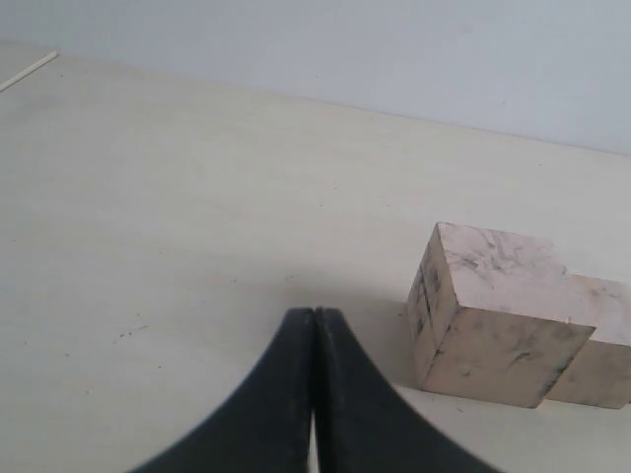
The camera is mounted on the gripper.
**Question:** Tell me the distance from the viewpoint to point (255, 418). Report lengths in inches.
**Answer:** 2.8 in

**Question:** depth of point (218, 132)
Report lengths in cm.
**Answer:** 55.4 cm

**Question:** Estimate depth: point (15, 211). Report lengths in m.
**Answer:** 0.398 m

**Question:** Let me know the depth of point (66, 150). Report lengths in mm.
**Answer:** 481 mm

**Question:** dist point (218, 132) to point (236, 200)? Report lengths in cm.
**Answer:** 13.6 cm

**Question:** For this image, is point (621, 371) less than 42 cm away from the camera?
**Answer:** yes

